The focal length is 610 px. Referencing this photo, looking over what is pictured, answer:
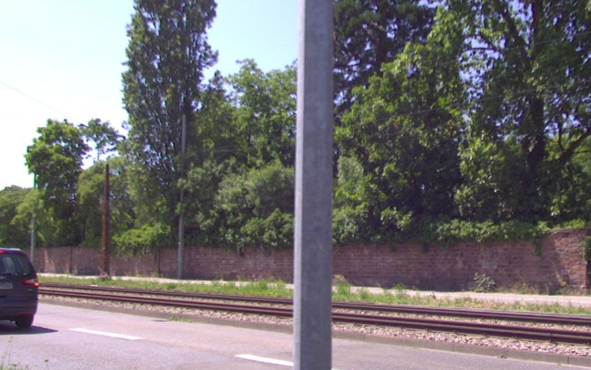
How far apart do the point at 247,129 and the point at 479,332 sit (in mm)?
38527

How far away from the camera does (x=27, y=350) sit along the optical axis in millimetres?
10866

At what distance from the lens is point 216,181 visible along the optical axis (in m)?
38.2

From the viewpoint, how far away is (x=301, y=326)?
1421 centimetres

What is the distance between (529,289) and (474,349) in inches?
506

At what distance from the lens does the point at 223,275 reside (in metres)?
36.8

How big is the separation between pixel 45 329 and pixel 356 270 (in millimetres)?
17836

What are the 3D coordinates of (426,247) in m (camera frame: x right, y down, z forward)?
(5.61, 2.58, 25.62)

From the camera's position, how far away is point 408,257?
26.4 m

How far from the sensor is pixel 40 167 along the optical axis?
5226cm

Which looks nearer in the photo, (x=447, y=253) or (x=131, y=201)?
(x=447, y=253)

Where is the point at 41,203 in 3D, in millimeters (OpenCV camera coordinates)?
(-21102, 1631, 53266)

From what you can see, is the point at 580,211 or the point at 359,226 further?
the point at 359,226

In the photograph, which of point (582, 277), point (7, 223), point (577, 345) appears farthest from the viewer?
point (7, 223)

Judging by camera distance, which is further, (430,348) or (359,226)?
(359,226)

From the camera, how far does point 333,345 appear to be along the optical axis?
11.8 metres

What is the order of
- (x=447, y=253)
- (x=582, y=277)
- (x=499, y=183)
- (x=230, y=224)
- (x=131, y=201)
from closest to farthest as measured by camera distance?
(x=582, y=277) → (x=499, y=183) → (x=447, y=253) → (x=230, y=224) → (x=131, y=201)

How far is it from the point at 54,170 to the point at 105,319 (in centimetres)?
3645

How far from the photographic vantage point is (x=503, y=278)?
74.8 ft

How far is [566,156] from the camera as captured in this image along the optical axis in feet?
95.6

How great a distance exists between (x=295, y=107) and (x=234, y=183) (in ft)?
117

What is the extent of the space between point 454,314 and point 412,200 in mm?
9005

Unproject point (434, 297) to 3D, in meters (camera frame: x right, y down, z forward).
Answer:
(5.42, 4.26, 23.25)
